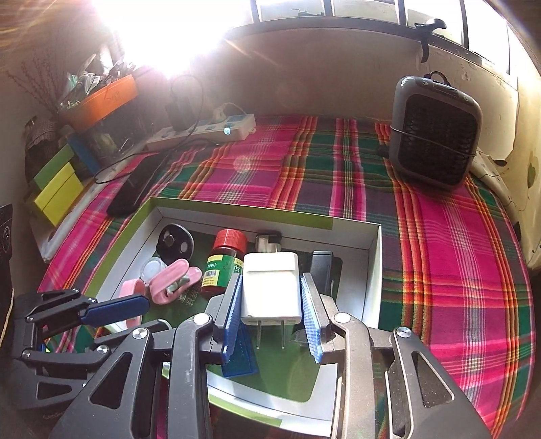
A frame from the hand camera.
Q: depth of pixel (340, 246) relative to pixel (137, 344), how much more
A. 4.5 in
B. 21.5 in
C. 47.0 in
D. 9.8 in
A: A.
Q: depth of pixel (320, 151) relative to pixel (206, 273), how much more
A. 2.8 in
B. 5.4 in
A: B.
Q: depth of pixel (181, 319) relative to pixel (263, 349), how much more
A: 0.8 in
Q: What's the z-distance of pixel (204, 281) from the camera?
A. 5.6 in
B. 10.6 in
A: A.
